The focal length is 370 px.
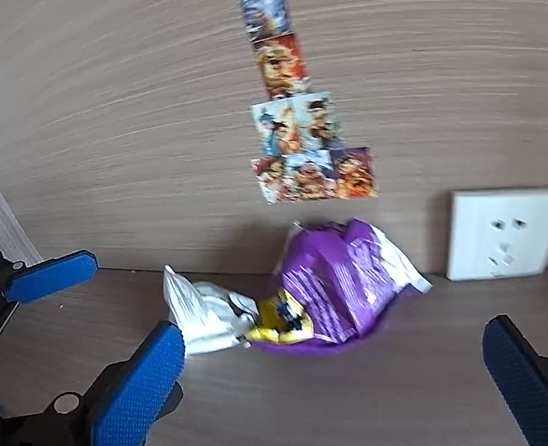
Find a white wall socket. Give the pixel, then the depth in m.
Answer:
(504, 233), 0.235 m

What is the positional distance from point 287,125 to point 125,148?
0.464ft

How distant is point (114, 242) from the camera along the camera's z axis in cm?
37.6

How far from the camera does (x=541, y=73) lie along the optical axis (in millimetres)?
164

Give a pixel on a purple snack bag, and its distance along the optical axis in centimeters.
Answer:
[335,291], 24.0 centimeters

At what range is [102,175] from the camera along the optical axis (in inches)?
12.37

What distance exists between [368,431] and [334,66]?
22.8 centimetres

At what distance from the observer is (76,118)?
0.918ft

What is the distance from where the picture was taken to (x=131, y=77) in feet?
0.795

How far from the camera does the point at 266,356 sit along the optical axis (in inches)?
10.76

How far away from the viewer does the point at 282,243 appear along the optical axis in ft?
1.022

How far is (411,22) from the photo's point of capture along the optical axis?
0.570 feet

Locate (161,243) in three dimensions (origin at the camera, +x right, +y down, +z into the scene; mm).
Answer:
(-112, 20, 355)

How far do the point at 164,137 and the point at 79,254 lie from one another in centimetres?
11.6

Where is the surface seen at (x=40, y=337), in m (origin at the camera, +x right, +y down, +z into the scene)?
(-0.274, 0.128, 0.352)

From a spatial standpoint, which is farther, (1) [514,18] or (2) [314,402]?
(2) [314,402]

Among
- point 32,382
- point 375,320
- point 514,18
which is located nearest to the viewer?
point 514,18

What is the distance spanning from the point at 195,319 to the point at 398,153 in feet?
0.562

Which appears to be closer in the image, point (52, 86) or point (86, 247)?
point (52, 86)
